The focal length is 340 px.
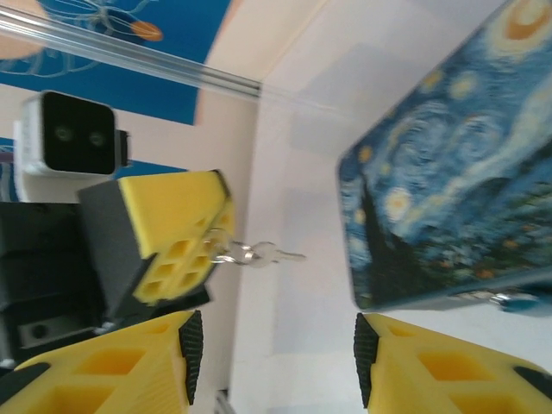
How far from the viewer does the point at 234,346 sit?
30.48 inches

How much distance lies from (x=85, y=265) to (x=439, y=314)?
0.811 ft

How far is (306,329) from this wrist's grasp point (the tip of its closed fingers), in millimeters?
374

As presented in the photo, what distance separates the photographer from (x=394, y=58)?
0.358 meters

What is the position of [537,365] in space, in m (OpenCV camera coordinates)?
(0.154, 0.093, 0.197)

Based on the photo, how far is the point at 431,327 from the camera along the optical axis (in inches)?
10.51

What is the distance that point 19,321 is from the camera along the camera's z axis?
13.7cm

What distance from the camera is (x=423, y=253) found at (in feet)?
0.634

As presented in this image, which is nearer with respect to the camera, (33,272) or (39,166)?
(33,272)

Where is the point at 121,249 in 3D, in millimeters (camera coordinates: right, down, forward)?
(-61, 17, 134)

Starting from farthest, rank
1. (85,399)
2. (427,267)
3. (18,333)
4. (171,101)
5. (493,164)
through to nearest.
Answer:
(171,101)
(427,267)
(493,164)
(18,333)
(85,399)

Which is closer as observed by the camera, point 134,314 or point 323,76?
point 134,314

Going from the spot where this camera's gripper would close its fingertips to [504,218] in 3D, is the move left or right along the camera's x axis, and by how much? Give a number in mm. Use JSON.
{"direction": "right", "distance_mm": 104}

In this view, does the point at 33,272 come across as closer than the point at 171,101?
Yes

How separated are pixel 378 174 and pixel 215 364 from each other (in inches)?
26.48

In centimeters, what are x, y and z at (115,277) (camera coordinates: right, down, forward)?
(-6.4, 2.8, 13.6)

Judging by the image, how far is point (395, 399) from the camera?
6.5 centimetres

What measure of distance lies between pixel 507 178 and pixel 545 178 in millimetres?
16

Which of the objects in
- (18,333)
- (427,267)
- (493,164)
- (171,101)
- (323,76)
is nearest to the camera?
(18,333)

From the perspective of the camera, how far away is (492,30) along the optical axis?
0.172 metres

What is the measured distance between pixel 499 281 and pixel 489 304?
3.67 inches

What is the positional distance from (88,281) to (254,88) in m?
0.772

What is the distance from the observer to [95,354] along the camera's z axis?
6.9 centimetres

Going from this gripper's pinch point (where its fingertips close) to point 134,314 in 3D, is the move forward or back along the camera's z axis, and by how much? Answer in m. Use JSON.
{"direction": "forward", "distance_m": 0.055}

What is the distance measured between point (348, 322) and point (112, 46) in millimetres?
739

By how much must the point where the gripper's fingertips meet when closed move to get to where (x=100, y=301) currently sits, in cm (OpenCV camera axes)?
(-8.1, 1.0, 6.0)

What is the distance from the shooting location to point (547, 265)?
135 mm
